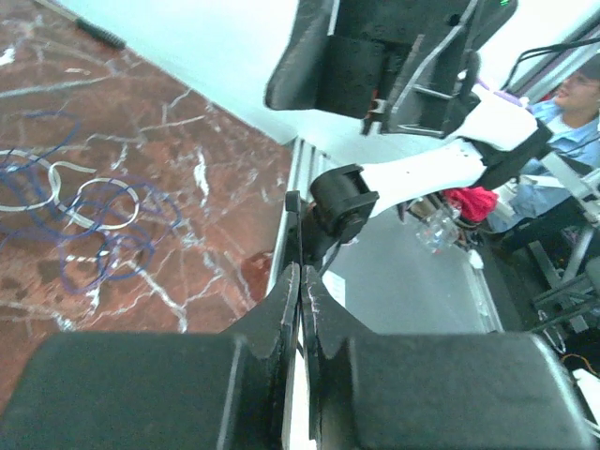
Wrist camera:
(1) Find the distance between point (89,25) and the camera. [m]
Solution: roughly 0.581 m
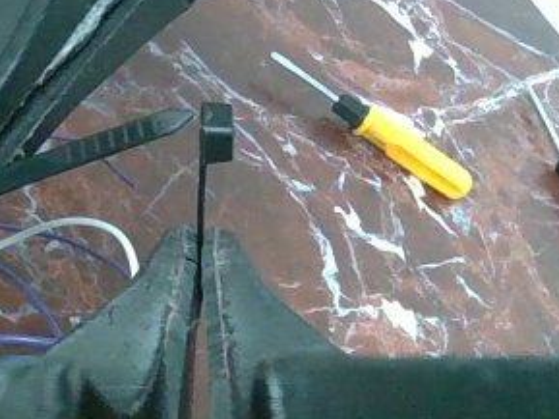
(2) Find the distance between point (542,85) and the camera. [m]
Solution: roughly 0.585 m
